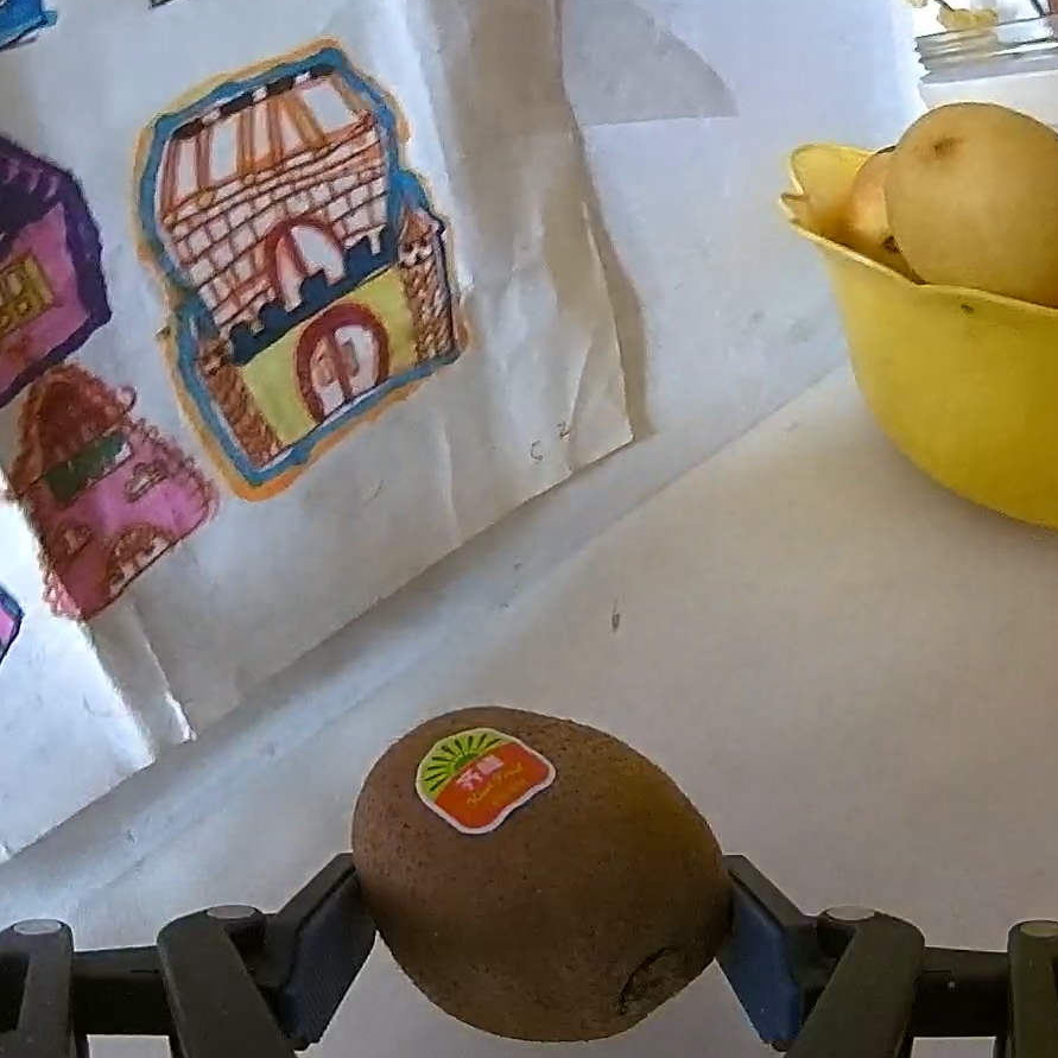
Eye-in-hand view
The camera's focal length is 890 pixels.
When the pale yellow fruit near 990,200 is pulled away from the kiwi, which side of the pale yellow fruit near 990,200 goes last, left or right?

left

In a pixel editor, which arrow, left or right, would you hold to drag a marker placed on the pale yellow fruit near 990,200 over to the kiwi?

left

Is it correct to say that the pale yellow fruit near 990,200 sits nearer to the camera than the kiwi?

no

If this photo were flipped upside down, would the pale yellow fruit near 990,200 appear above the kiwi?

no

